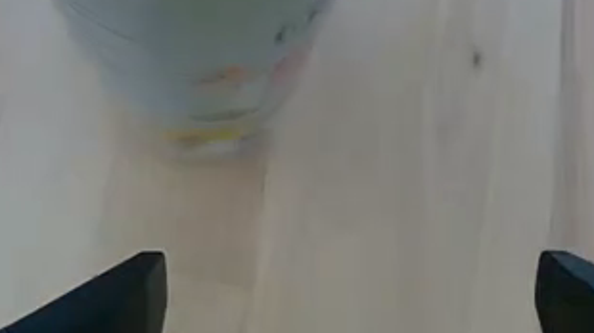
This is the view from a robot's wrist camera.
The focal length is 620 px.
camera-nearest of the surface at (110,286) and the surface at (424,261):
surface at (110,286)
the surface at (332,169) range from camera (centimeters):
19.5
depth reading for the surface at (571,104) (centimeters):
21.0
